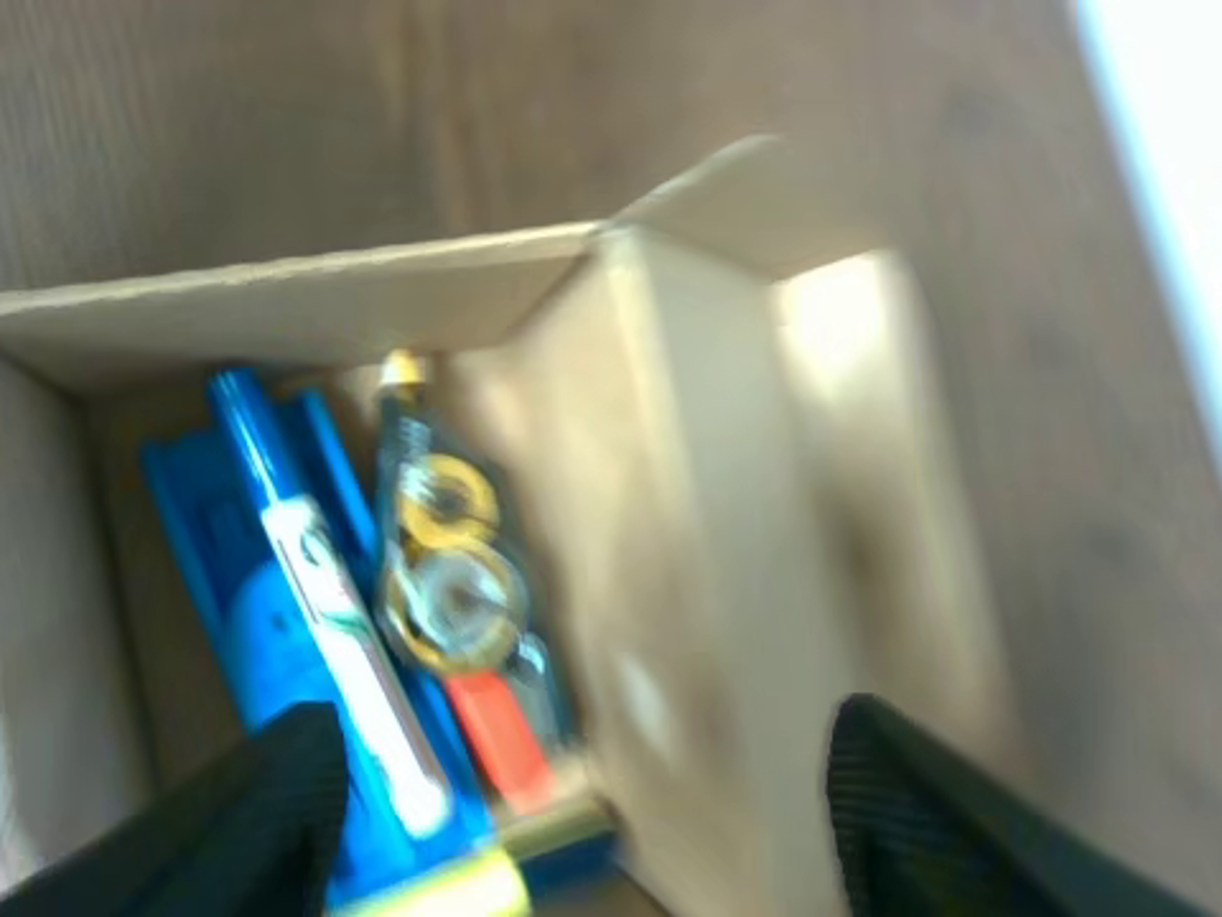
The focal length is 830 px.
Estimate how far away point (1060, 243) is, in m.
0.369
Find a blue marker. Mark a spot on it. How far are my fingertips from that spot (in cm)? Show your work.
Where the fingertips would meet: at (578, 758), depth ~ 9.5 cm
Blue marker: at (286, 505), depth ~ 21.6 cm
Ahead = object depth - fingertip depth = 21.6 - 9.5 = 12.1 cm
Right of the fingertips ~ -7.7 cm
Down from the fingertips ~ -2.2 cm
Distance = sqrt(ahead**2 + right**2 + down**2) = sqrt(12.1**2 + (-7.7)**2 + (-2.2)**2) = 14.5 cm
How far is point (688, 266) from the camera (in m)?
0.221
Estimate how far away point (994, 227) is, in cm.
35.8
